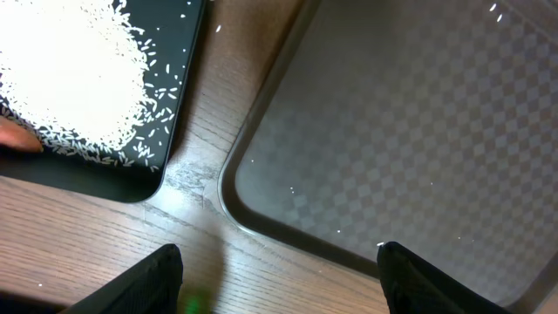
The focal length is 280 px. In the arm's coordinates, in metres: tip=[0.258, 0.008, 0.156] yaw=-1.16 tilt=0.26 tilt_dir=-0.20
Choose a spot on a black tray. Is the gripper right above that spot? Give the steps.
Black tray: at (126, 184)
Going straight down, the gripper lands at: (252, 150)
Error right in the picture ≈ -0.105 m
Error up in the picture ≈ -0.024 m
Picture right, in the arm's axes = (cos(yaw), sin(yaw)) = (cos(-1.16), sin(-1.16)) = (0.399, -0.917)
Picture up, in the arm's axes = (-sin(yaw), cos(yaw)) = (0.917, 0.399)
Move = error right × picture right + error up × picture up = -0.105 × (0.399, -0.917) + (-0.024) × (0.917, 0.399) = (-0.064, 0.087) m
Target = tip + move = (0.258, 0.008) + (-0.064, 0.087) = (0.194, 0.095) m
Distance to move = √((-0.064)² + 0.087²) = 0.108 m
Lined up (within 0.02 m)? 0.108 ≥ 0.02, so no
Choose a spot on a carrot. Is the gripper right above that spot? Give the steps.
Carrot: at (16, 139)
Going straight down, the gripper lands at: (252, 150)
Error right in the picture ≈ -0.181 m
Error up in the picture ≈ 0.016 m
Picture right, in the arm's axes = (cos(yaw), sin(yaw)) = (cos(-1.16), sin(-1.16)) = (0.399, -0.917)
Picture up, in the arm's axes = (-sin(yaw), cos(yaw)) = (0.917, 0.399)
Move = error right × picture right + error up × picture up = -0.181 × (0.399, -0.917) + 0.016 × (0.917, 0.399) = (-0.058, 0.172) m
Target = tip + move = (0.258, 0.008) + (-0.058, 0.172) = (0.200, 0.180) m
Distance to move = √((-0.058)² + 0.172²) = 0.182 m
Lined up (within 0.02 m)? 0.182 ≥ 0.02, so no
